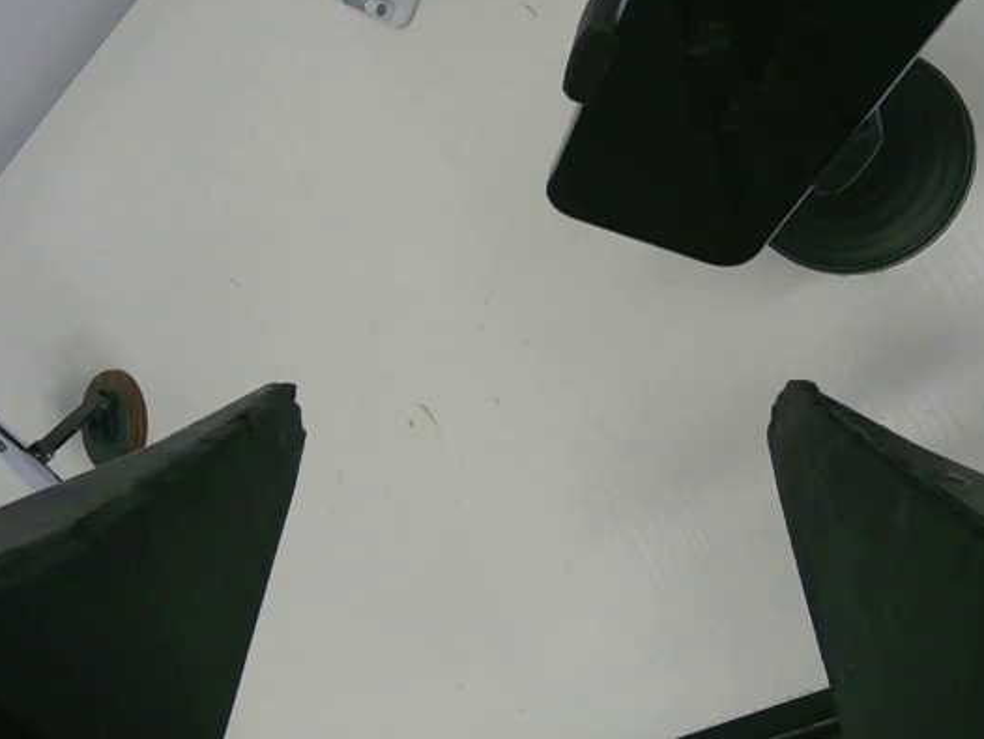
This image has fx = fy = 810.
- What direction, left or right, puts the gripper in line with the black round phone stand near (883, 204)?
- I'd say right.
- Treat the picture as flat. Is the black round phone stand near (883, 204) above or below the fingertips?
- In the picture, the black round phone stand near (883, 204) is above the fingertips.
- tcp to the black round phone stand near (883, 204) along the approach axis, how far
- Approximately 0.199 m.
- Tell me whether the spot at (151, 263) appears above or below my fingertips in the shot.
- The spot at (151, 263) appears above the fingertips in the shot.
